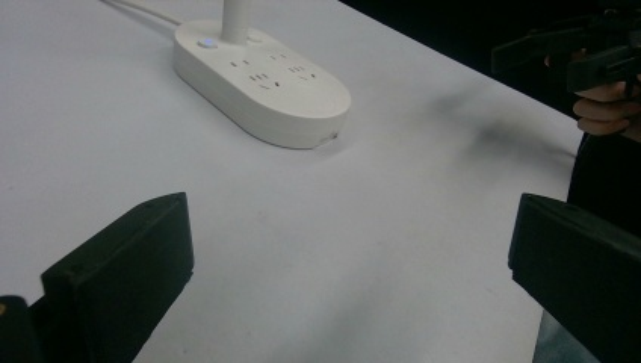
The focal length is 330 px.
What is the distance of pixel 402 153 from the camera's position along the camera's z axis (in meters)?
0.296

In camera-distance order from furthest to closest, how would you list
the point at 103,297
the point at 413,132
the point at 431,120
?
the point at 431,120 > the point at 413,132 > the point at 103,297

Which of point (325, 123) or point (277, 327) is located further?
point (325, 123)

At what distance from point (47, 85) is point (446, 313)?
307 millimetres

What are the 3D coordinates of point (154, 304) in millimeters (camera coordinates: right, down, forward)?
(-36, 27, 71)

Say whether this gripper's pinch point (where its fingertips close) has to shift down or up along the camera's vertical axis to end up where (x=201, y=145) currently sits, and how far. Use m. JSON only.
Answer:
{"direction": "up", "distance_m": 0.033}

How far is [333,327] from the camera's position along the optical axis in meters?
0.161

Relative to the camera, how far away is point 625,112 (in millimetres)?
304

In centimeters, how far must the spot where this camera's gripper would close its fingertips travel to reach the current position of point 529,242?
5.4

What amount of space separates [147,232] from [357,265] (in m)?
0.142

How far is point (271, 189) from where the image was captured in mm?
218

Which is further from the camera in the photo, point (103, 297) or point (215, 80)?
point (215, 80)

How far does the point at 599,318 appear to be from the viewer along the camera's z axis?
0.065 meters

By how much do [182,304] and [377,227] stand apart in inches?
4.95

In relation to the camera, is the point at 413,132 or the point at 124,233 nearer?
the point at 124,233

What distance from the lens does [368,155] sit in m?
0.280

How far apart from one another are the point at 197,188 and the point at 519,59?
32.6 centimetres

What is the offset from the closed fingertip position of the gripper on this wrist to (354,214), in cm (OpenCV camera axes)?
(1.3, 1.4, 11.0)

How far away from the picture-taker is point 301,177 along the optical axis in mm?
235

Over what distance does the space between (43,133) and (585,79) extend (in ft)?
1.213

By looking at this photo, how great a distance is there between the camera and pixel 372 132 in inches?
12.15

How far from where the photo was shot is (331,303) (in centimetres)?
17.0

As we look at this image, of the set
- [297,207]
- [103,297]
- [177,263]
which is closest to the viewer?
[103,297]

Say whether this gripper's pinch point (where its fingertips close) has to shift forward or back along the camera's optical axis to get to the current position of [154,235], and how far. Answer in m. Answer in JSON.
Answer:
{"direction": "back", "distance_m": 0.042}

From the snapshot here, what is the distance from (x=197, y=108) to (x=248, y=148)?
0.060 metres

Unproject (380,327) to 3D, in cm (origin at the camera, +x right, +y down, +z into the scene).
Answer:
(3.0, 7.4, 16.7)

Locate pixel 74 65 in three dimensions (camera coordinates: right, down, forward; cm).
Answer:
(-19.5, -9.2, 25.9)
